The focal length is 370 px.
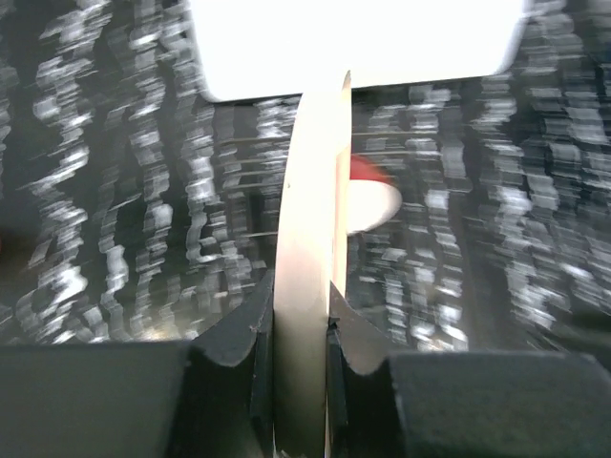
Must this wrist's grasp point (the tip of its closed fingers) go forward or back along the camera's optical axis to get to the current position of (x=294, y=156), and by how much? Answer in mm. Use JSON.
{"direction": "back", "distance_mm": 39}

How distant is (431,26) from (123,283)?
0.491 metres

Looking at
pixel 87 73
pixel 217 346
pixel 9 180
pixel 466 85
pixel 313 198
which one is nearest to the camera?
pixel 217 346

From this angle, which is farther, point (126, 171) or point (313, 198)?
point (126, 171)

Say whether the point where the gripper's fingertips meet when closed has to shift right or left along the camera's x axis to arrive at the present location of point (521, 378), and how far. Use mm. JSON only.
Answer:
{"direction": "right", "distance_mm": 21}

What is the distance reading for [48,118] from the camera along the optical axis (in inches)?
17.81

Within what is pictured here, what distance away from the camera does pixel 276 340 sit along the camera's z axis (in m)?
0.098

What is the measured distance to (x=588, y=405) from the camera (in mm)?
31

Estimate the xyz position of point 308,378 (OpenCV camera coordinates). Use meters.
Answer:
(0.000, 0.037, 0.095)

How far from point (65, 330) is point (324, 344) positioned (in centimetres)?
43.6

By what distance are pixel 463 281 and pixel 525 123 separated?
0.888 feet

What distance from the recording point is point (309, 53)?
462 millimetres

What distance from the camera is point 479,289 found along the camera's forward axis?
512 millimetres

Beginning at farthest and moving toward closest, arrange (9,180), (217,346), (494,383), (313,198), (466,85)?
(466,85) → (9,180) → (313,198) → (217,346) → (494,383)

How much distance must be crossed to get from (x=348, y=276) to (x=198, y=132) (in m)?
0.270

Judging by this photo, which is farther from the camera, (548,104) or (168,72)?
(548,104)

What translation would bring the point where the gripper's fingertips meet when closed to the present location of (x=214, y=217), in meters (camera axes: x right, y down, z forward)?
(-0.114, -0.039, 0.318)

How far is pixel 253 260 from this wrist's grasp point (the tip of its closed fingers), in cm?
32.5

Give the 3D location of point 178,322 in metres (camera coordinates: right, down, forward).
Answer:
(-0.153, 0.108, 0.441)

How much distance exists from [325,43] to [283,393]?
0.454 meters

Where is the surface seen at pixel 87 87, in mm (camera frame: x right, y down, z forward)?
(-278, -184, 466)

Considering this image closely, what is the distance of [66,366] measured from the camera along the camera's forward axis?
0.032 meters

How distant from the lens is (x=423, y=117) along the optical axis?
538 millimetres

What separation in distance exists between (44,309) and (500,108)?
2.205 feet

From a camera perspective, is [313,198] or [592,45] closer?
[313,198]

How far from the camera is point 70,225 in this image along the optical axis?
43.8 centimetres

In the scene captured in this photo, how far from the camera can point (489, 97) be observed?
1.846ft
